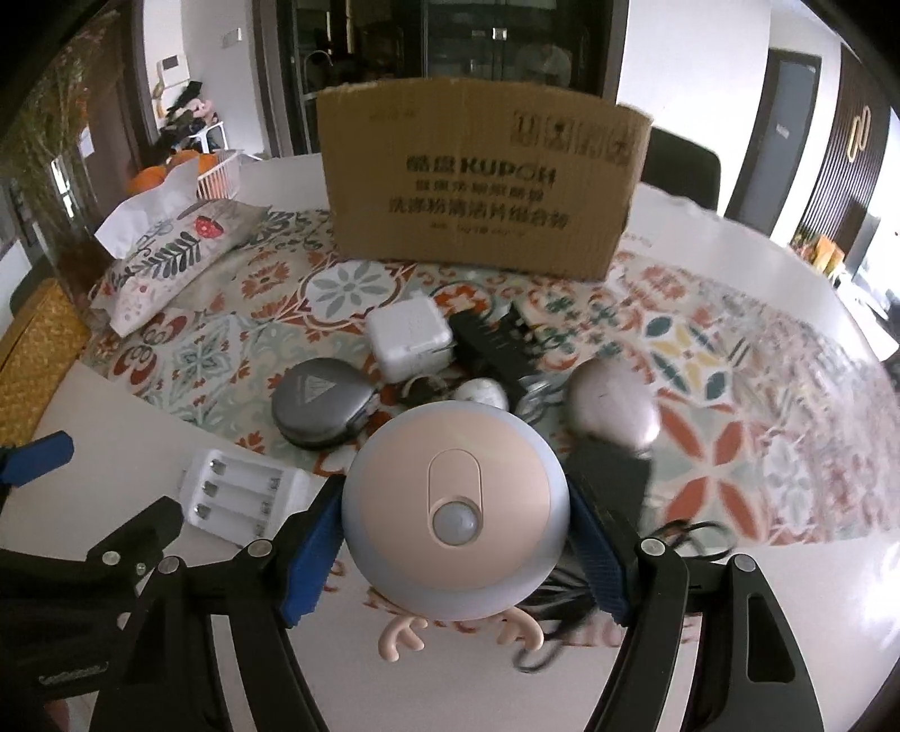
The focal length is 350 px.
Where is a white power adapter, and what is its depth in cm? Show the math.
Position in the image: (410, 337)
Endpoints: (373, 351), (449, 326)
Apparent size = √((449 − 373)² + (351 − 326)²) = 80 px
True size ≈ 4.5 cm
Distance from the camera = focal length × true size / apparent size = 350 × 4.5 / 80 = 19.7 cm
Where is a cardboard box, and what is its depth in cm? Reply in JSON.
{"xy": [492, 174], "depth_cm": 20.8}
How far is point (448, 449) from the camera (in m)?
0.094
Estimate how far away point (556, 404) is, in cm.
19.9
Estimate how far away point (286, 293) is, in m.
0.258
